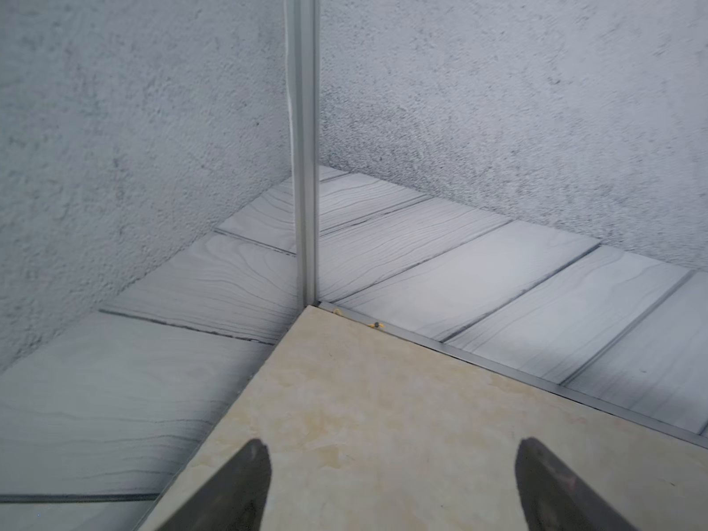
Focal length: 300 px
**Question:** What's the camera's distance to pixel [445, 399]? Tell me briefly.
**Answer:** Somewhere near 43.4 centimeters.

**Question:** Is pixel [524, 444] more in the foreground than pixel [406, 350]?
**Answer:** Yes.

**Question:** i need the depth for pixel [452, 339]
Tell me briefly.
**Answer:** Approximately 49.6 centimeters.

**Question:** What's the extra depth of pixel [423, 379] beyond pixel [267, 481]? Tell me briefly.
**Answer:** Just about 35.6 centimeters.

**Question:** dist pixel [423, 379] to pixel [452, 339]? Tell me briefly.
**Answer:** Somewhere around 8.8 centimeters.

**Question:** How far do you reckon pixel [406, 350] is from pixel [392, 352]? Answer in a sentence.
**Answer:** I get 2.5 centimeters.

